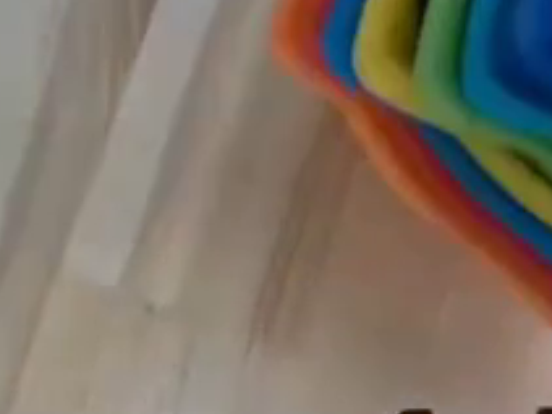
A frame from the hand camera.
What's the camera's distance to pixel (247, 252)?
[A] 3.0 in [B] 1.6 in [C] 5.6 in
[C] 5.6 in
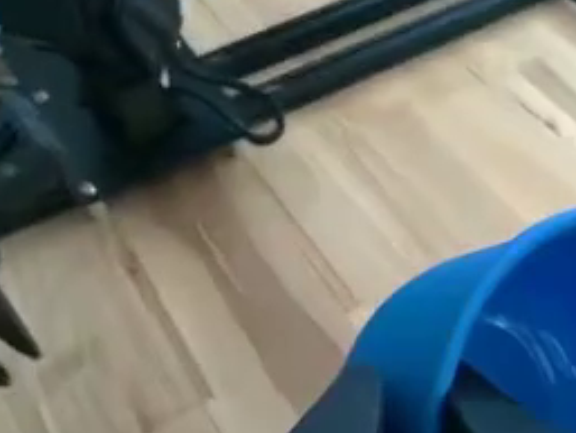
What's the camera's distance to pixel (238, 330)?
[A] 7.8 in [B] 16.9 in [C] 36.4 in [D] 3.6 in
[B] 16.9 in
